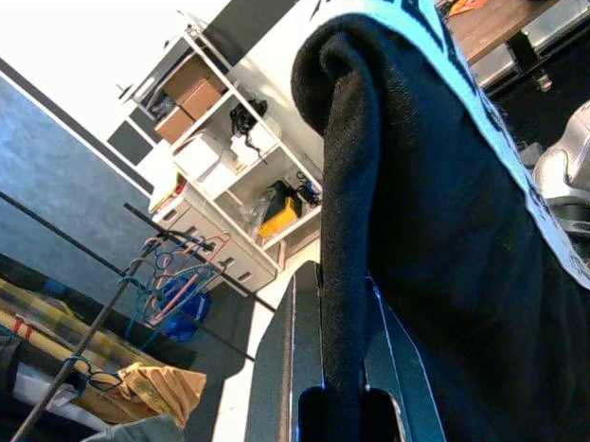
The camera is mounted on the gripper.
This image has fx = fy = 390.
In this image, is the point at x=76, y=385 over 200 centimetres away from the camera?
no

In this image, is the point at x=8, y=321 over 200 centimetres away from the camera?
no

In this image, is the point at x=312, y=390 over 10 centimetres away from the camera?
no

In this image, is the point at x=192, y=395 over 60 centimetres away from the camera?
yes

In this image, is the point at x=324, y=239 over 14 centimetres away from the camera?
no

